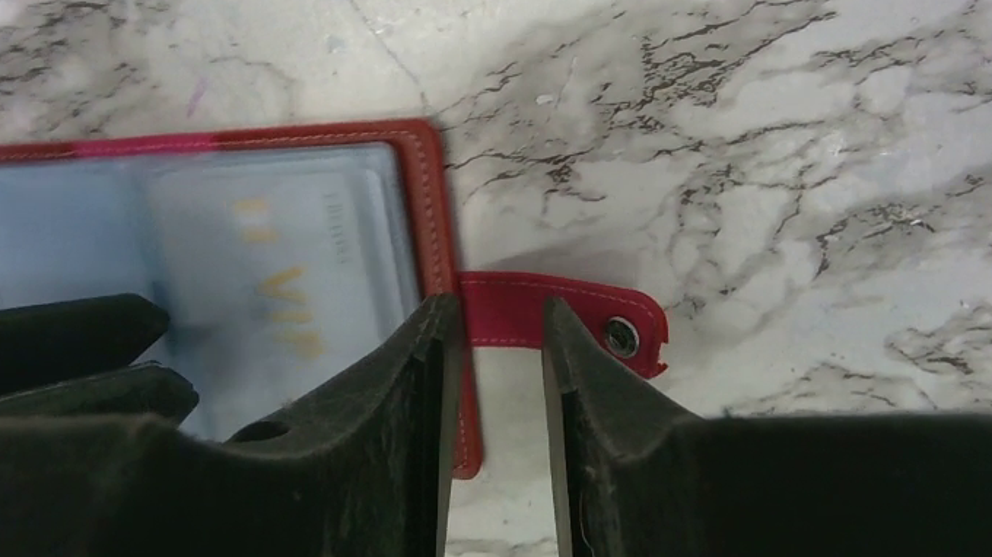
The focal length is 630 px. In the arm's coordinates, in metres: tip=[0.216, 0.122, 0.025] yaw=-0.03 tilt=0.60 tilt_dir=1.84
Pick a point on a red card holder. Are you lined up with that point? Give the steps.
Red card holder: at (502, 295)
Where the gripper would land if it went straight down: (512, 287)
Offset right in the image ≈ -0.003 m
Offset up in the image ≈ -0.002 m
Image right, in the arm's axes = (cos(yaw), sin(yaw)) = (cos(-0.03), sin(-0.03)) = (1.000, -0.030)
Image up, in the arm's axes = (-sin(yaw), cos(yaw)) = (0.030, 1.000)
Move = offset right · image right + offset up · image up = -0.003 · (1.000, -0.030) + (-0.002) · (0.030, 1.000) = (-0.003, -0.002) m
New position = tip + move = (0.216, 0.122) + (-0.003, -0.002) = (0.213, 0.120) m
Distance to move = √((-0.003)² + (-0.002)²) = 0.004 m
Lined up (within 0.02 m)? 0.004 < 0.02, so yes
